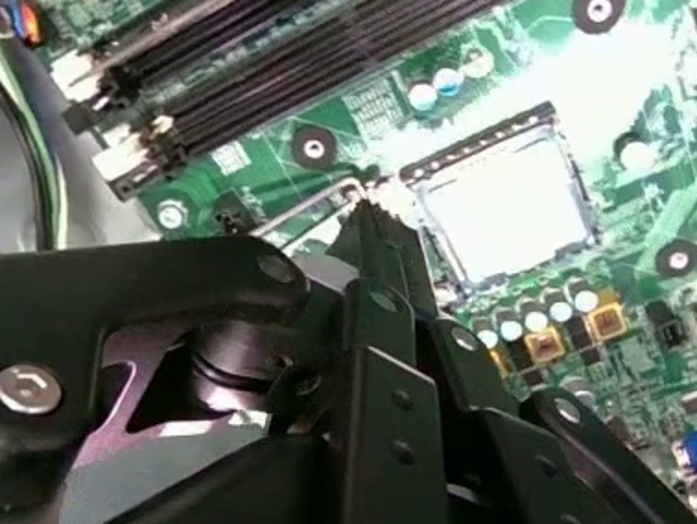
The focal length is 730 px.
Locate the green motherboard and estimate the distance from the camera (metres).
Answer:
[694,45], 0.178 metres

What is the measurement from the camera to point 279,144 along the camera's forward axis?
0.191 meters

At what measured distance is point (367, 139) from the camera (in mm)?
190

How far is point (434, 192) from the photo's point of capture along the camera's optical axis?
7.53 inches

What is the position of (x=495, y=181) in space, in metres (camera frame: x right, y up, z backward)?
(0.037, 0.020, -0.190)

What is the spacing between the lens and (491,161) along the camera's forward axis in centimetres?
18.8

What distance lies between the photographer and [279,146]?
0.191 meters

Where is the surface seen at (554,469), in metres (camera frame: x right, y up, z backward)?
(0.027, -0.028, -0.096)

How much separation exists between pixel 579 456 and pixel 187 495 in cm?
6.8

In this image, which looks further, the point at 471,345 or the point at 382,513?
the point at 471,345

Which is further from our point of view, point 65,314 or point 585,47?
point 585,47

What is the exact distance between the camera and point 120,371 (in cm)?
9.6

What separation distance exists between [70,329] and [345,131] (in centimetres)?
11.9

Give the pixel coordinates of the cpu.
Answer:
(507,213)

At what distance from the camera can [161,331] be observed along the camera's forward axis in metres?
0.097

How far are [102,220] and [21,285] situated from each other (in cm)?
13.3

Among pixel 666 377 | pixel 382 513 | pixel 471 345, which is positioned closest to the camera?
pixel 382 513

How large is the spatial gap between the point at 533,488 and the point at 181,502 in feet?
0.144

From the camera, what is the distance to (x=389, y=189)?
195 millimetres
